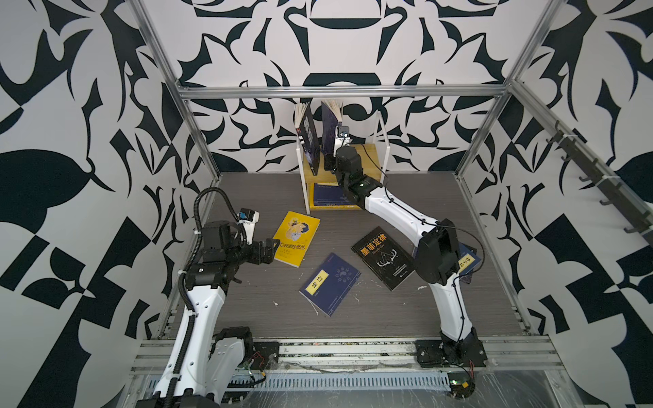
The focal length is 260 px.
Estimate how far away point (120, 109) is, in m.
0.708
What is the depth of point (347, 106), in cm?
101.6
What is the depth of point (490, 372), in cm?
71.8
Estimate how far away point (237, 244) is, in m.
0.669
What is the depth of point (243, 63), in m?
0.895
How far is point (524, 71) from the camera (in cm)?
89.3
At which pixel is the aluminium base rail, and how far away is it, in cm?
(526, 354), 77.4 cm
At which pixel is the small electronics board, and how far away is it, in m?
(462, 385), 0.714 m
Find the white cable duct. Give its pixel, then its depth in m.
(414, 381), 0.716 m
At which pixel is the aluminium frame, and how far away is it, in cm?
(512, 90), 90.7 cm
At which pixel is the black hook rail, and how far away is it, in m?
(574, 152), 0.664 m
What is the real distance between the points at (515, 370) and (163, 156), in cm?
128.8
